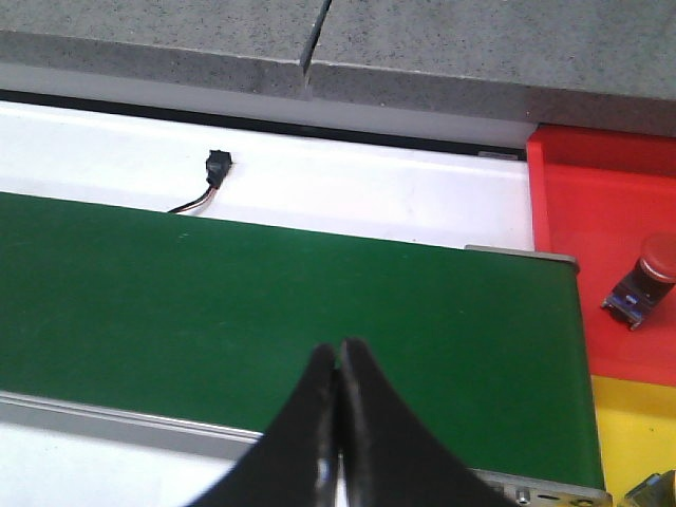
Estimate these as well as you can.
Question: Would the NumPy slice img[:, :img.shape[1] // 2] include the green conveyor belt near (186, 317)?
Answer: Yes

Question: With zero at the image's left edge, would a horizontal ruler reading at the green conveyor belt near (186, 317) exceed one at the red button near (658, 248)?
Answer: No

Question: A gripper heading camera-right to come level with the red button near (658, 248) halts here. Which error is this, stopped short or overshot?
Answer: Stopped short

